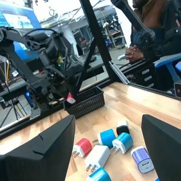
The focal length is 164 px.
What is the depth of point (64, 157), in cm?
8.0
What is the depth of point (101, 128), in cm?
46.4
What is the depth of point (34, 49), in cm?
56.3
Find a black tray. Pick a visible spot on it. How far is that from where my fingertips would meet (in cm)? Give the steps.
Where the fingertips would meet: pixel (109, 120), depth ≈ 11.0 cm
Black tray: pixel (89, 100), depth ≈ 58.0 cm
Ahead = object depth - fingertip depth = 58.0 - 11.0 = 47.0 cm
Right of the fingertips ≈ -2.9 cm
Down from the fingertips ≈ 1.2 cm
Distance = √(ahead² + right² + down²) = √(47.0² + (-2.9)² + 1.2²) = 47.1 cm
